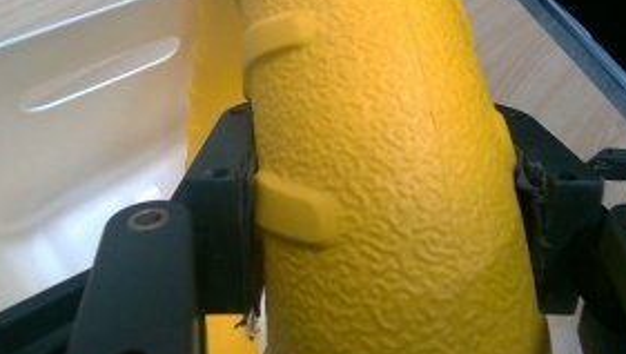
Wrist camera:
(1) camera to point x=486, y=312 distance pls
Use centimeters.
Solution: roughly 6.9 centimeters
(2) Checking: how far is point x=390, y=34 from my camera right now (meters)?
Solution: roughly 0.081 meters
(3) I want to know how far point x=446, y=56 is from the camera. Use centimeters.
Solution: roughly 8.2 centimeters
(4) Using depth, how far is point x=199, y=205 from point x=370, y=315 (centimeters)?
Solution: roughly 3.2 centimeters
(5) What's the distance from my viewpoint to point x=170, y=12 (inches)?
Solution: roughly 9.1 inches
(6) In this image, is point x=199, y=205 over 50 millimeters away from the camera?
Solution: yes
